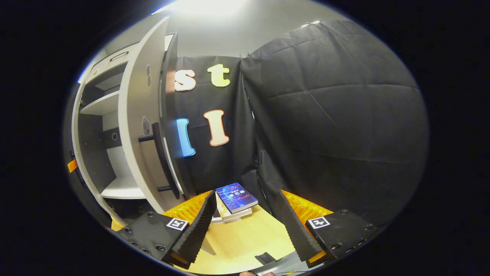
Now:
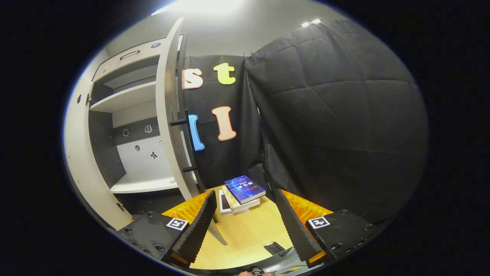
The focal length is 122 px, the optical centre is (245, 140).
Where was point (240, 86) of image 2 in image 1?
[235, 89]
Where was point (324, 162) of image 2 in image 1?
[321, 171]
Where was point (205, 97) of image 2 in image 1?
[197, 100]
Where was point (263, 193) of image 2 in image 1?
[255, 202]
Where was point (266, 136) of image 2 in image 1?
[260, 142]
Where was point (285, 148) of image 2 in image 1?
[279, 155]
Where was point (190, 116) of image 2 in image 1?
[180, 120]
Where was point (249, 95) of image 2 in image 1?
[243, 98]
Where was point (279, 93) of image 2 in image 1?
[274, 96]
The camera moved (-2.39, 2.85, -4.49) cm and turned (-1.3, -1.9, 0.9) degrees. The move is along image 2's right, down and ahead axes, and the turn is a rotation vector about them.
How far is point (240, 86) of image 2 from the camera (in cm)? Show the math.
In image 1: (235, 89)
Lens distortion: too large to triangulate
Depth ≈ 106.6 cm
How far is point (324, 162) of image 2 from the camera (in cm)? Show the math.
In image 1: (321, 171)
Lens distortion: too large to triangulate
Depth ≈ 61.1 cm
